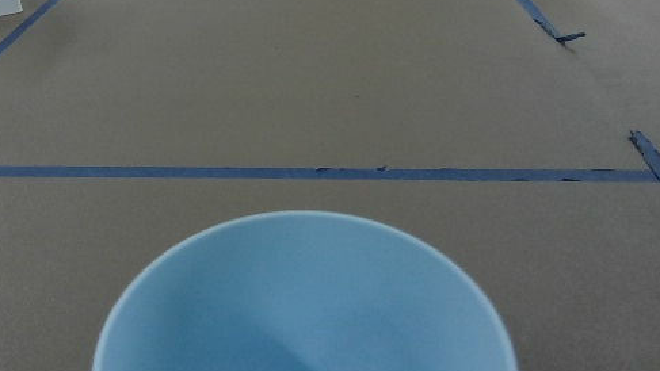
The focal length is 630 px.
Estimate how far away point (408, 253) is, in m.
0.14
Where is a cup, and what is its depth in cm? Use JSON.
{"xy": [300, 345], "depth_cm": 16.2}
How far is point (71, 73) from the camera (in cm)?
42.7
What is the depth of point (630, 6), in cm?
49.6
